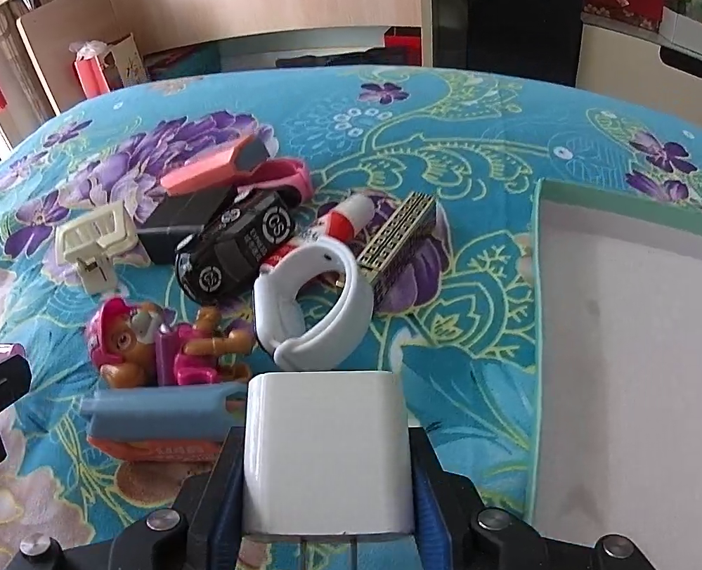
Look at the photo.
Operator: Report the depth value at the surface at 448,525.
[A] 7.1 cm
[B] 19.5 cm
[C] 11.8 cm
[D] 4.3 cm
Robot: A
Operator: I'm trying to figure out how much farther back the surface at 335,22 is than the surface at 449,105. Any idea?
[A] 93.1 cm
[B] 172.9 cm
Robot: A
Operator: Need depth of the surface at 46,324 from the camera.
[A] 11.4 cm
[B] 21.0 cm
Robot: B
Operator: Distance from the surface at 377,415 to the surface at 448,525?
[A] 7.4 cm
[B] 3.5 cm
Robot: B
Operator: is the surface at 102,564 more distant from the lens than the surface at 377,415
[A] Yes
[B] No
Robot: B
